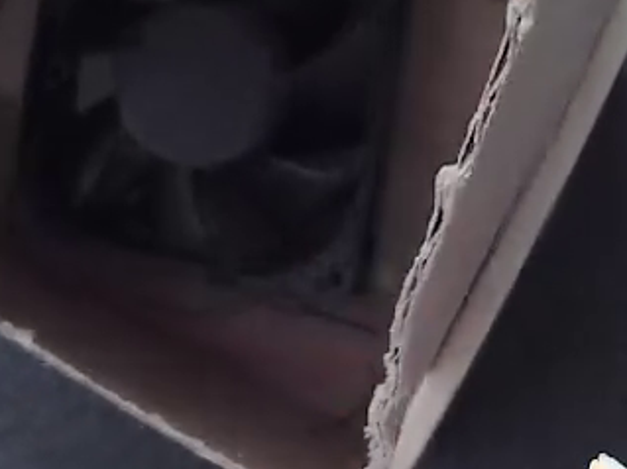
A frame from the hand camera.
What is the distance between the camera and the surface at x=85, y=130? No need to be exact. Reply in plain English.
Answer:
Relative to the camera, the surface at x=85, y=130 sits at a depth of 288 millimeters.
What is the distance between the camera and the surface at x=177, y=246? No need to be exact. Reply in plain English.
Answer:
Relative to the camera, the surface at x=177, y=246 sits at a depth of 289 millimeters.
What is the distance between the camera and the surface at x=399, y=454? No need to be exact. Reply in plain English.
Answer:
Relative to the camera, the surface at x=399, y=454 sits at a depth of 202 millimeters.
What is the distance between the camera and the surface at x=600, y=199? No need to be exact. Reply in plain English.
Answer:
Relative to the camera, the surface at x=600, y=199 sits at a depth of 277 millimeters.
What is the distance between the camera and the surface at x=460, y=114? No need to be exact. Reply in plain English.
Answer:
Relative to the camera, the surface at x=460, y=114 sits at a depth of 282 millimeters.
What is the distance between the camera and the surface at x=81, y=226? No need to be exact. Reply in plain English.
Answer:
Relative to the camera, the surface at x=81, y=226 sits at a depth of 295 millimeters.
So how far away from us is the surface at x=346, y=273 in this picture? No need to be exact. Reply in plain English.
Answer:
From the lens, the surface at x=346, y=273 is about 284 millimeters away.
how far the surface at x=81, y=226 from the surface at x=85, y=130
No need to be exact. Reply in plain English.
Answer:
The vector from the surface at x=81, y=226 to the surface at x=85, y=130 has a length of 27 millimeters.
